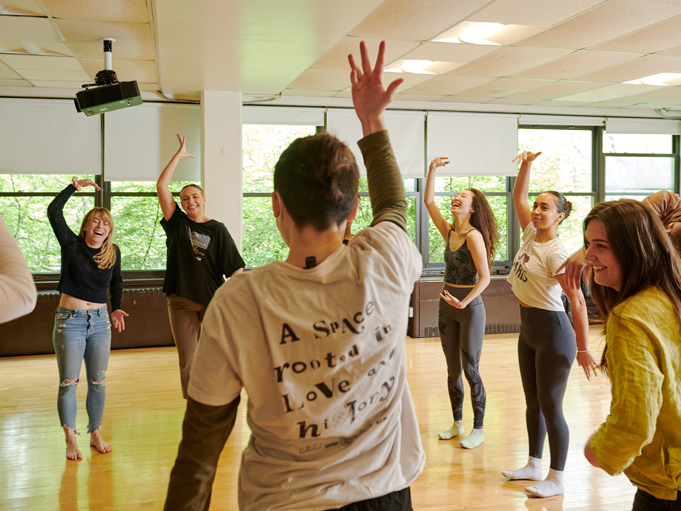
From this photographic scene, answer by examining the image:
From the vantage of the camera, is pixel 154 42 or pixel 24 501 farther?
pixel 154 42

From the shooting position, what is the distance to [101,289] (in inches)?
128

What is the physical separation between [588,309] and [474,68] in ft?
12.6

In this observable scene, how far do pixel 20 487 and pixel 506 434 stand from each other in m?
2.87

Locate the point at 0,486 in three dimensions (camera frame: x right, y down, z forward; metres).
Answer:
(-1.78, 1.21, 2.89)

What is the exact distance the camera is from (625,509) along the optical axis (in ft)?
8.89

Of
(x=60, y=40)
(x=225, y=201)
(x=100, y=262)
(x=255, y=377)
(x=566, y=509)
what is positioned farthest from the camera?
(x=225, y=201)

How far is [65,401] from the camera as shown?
316 centimetres

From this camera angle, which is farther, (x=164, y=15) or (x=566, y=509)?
(x=164, y=15)

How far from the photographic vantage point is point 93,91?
14.2ft

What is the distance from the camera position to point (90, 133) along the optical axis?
6.17m

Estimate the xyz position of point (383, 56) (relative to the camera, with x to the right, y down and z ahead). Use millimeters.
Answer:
(85, -390, 1089)

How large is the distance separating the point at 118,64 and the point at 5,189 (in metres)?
2.17

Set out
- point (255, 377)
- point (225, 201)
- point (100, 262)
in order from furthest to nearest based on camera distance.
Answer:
point (225, 201), point (100, 262), point (255, 377)

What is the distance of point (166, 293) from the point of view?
144 inches

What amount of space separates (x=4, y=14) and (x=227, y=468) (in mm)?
3378

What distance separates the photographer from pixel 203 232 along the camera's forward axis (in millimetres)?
3686

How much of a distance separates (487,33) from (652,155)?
486 centimetres

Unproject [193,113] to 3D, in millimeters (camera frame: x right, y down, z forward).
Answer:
(-1700, -1649, 6423)

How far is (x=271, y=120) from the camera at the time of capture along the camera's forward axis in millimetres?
6676

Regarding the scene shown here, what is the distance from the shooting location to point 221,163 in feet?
19.6

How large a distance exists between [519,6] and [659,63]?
7.83ft

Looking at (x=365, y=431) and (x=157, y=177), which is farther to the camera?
(x=157, y=177)
